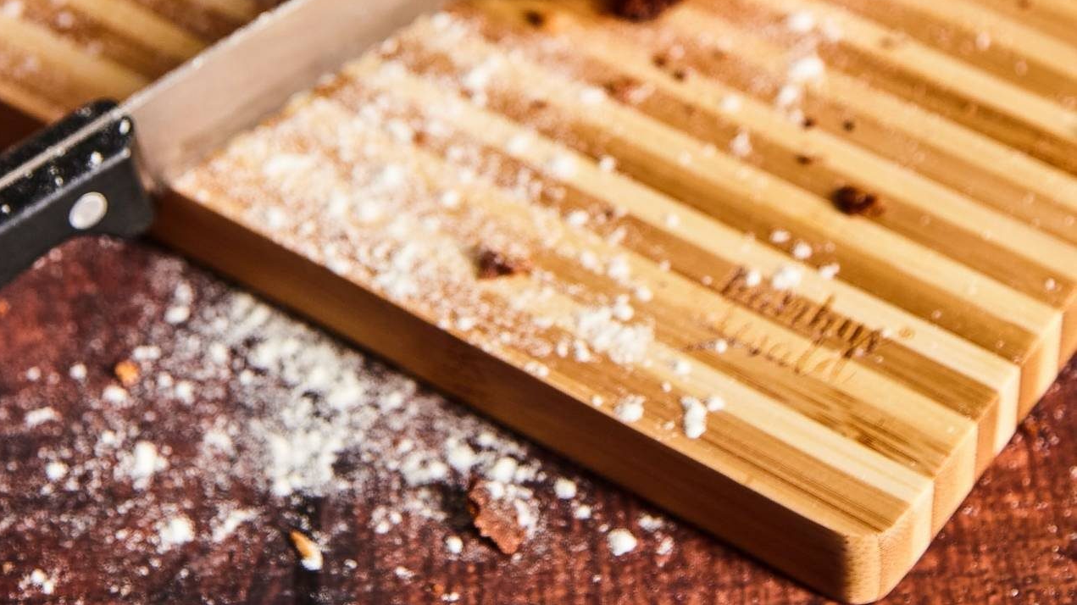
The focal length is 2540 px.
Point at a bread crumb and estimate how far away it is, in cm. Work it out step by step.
Position in the image: (495, 516)
Endpoints: (474, 482), (517, 551)
Size in pixels = √((517 − 474)² + (551 − 482)²) = 81 px
Actual size ≈ 1.5 cm
Depth = focal length × actual size / size in pixels = 2540 × 1.5 / 81 = 47.0 cm
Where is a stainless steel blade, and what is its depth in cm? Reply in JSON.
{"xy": [360, 8], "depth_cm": 51.1}
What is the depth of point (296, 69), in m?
0.51
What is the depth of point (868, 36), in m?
0.53
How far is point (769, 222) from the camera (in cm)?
49.0
